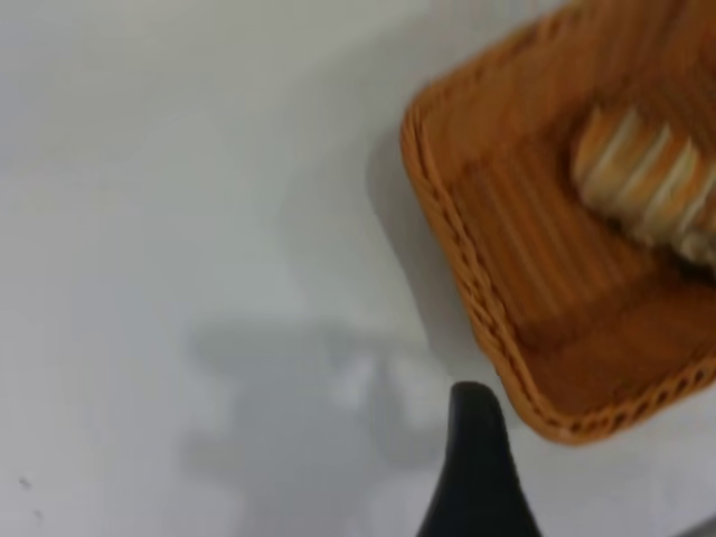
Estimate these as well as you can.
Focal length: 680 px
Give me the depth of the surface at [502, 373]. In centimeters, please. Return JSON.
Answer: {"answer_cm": 35}
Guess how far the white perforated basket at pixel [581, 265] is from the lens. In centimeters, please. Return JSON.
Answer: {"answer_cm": null}
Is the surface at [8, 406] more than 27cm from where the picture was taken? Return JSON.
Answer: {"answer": true}
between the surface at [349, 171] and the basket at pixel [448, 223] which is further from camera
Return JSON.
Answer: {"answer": "surface at [349, 171]"}
